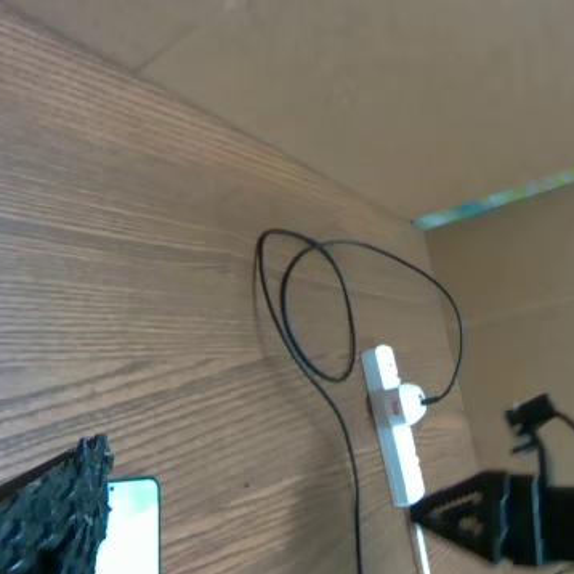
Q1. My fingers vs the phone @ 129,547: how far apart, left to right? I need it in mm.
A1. 146 mm to the left, more or less.

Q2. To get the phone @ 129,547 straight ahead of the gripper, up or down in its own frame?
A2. Go down.

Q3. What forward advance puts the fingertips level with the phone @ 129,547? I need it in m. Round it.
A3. 0.15 m along the approach axis.

